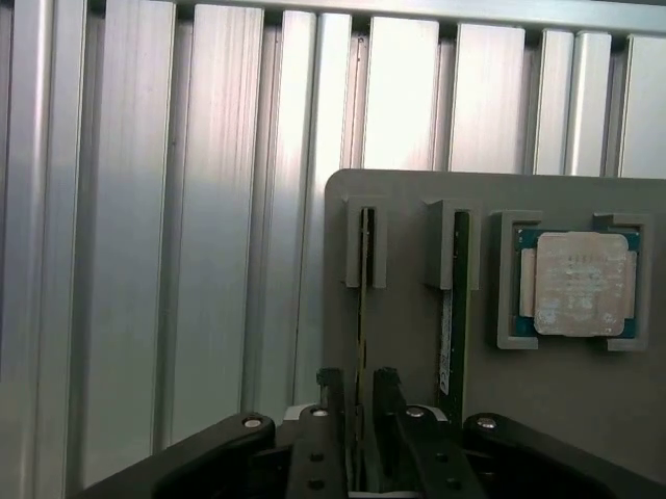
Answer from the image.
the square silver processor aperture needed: 3.9 centimeters.
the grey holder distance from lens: 18.0 centimeters.
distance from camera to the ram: 15.6 centimeters.
